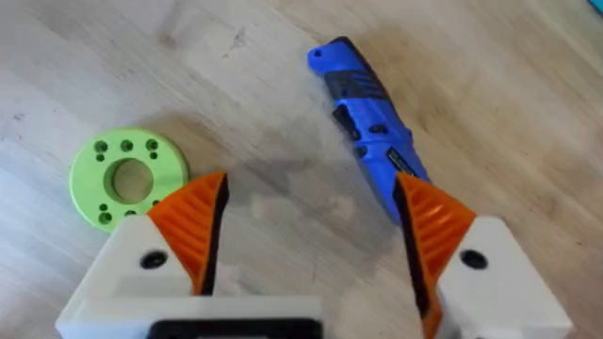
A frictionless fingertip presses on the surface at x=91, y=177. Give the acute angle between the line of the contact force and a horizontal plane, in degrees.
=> 88 degrees
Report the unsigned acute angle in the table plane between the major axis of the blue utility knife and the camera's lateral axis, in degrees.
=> 61 degrees
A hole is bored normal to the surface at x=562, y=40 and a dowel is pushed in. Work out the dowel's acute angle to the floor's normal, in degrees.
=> 0 degrees
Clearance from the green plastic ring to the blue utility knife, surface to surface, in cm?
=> 12.7 cm
